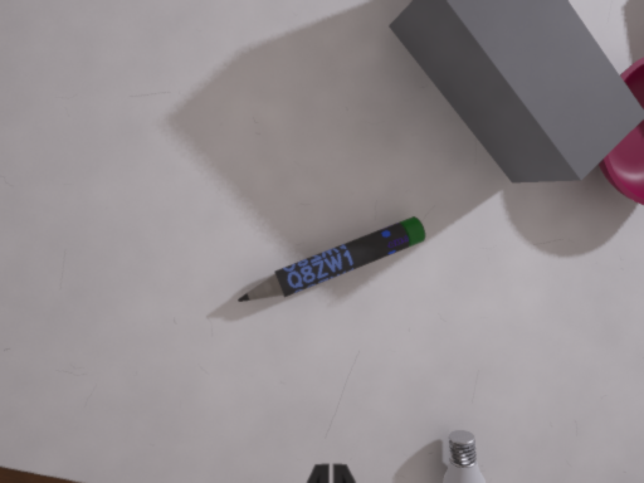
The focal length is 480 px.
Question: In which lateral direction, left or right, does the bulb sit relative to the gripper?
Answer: Going by the photo, right.

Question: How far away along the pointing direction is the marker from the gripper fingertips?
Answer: About 4.5 in, forward only.

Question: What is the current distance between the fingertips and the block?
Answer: 6.5 in in a straight line.

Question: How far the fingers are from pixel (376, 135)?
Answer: That's about 6.4 in.

